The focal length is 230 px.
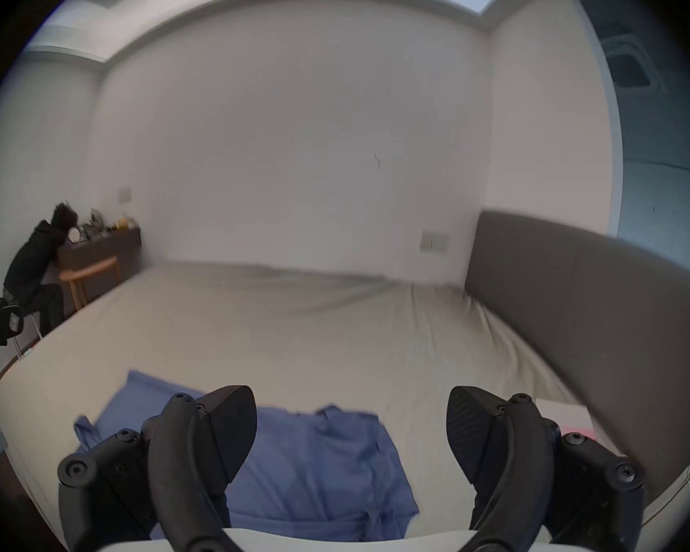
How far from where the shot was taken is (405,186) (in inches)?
46.48

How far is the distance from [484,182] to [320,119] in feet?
3.334

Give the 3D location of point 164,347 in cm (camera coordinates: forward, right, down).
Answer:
(54.2, -56.2, 21.3)

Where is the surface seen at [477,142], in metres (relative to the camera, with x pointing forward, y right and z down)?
(1.075, 0.783, -0.818)

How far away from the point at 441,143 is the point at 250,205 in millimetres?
1143

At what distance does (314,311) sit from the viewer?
2.888 ft

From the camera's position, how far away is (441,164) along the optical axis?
1.133m

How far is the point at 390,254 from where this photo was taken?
130.6 centimetres

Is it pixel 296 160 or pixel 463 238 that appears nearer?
pixel 296 160

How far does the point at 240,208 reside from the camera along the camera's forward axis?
47.41 inches

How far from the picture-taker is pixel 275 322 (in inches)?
30.63

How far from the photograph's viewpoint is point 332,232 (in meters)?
1.263

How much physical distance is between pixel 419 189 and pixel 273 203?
0.823 metres

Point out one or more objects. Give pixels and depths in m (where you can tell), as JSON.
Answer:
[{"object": "shirt", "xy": [317, 463], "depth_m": 0.319}, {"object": "grey headboard", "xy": [585, 311]}]

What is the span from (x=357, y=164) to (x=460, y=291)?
94.4 cm

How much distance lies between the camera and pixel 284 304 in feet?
2.975

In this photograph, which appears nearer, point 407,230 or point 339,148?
point 339,148
